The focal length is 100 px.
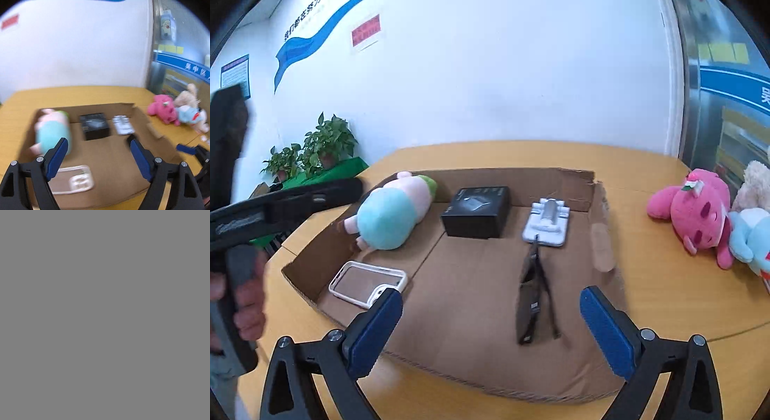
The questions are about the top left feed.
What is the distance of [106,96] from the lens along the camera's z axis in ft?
2.391

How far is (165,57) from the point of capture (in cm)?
79.5

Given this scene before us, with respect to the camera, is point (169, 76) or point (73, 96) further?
point (169, 76)

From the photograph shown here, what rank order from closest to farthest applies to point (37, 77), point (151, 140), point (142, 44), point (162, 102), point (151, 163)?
point (151, 163)
point (151, 140)
point (162, 102)
point (37, 77)
point (142, 44)

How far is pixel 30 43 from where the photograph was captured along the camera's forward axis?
1.787 feet

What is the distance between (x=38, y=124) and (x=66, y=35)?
74.6cm

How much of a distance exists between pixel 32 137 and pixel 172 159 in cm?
46.8

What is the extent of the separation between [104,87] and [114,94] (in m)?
0.169

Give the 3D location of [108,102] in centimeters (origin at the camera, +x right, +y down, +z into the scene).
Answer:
(2.1, -1.5, 63.9)

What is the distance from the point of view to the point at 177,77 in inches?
28.06

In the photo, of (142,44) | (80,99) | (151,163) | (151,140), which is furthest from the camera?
(142,44)

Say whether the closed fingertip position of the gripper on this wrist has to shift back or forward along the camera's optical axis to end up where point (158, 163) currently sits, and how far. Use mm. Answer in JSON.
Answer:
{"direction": "back", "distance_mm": 62}

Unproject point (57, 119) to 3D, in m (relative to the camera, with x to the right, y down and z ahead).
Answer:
(-0.150, 0.044, 0.289)

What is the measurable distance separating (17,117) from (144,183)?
64.8 centimetres

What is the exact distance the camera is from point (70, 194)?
0.532ft

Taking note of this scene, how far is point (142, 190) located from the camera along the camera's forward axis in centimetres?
18.6

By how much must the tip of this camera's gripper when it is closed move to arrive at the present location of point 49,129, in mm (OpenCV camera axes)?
(-140, 20, 103)

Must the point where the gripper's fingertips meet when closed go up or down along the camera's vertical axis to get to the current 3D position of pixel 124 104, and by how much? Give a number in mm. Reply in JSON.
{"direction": "up", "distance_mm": 44}

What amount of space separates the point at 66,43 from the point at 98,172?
2.886 ft

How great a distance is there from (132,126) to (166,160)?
22.2cm

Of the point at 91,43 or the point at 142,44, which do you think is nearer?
the point at 91,43

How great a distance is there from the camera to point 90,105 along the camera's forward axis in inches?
16.29

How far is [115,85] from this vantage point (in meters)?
1.000

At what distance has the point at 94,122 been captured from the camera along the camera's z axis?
364 mm

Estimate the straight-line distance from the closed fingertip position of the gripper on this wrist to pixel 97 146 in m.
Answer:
0.220

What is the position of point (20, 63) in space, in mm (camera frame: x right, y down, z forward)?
(-746, -393, 591)

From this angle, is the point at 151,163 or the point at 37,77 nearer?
the point at 151,163
